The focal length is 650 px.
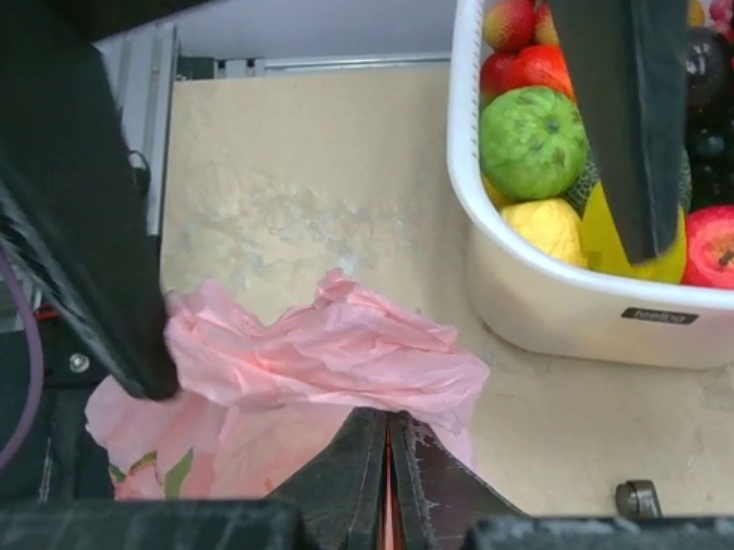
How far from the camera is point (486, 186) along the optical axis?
432mm

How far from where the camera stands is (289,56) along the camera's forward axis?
714 millimetres

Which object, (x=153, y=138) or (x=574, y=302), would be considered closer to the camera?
(x=574, y=302)

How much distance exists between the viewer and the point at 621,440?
1.475 ft

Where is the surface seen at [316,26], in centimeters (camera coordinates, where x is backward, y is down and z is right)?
(-68.8, -25.9, -5.2)

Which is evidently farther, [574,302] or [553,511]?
[553,511]

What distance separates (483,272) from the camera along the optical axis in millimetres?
442

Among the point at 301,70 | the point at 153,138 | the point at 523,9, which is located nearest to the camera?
the point at 523,9

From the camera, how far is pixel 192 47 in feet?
2.288

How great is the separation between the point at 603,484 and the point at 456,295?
177 mm

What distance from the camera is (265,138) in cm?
60.6

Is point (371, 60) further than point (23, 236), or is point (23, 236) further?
point (371, 60)

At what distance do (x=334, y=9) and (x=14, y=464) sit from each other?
505mm

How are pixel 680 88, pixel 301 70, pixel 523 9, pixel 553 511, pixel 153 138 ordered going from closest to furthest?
pixel 680 88 < pixel 553 511 < pixel 523 9 < pixel 153 138 < pixel 301 70

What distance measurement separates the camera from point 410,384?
0.127 metres

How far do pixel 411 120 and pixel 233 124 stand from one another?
0.166m

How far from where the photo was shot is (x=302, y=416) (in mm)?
122

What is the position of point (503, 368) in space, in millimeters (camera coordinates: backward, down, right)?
(-480, 70, 102)

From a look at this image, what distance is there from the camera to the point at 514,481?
1.425ft

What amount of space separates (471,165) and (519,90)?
71mm

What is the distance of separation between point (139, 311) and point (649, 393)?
0.436 meters

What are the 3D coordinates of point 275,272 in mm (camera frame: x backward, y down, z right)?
(-525, -1, -72)
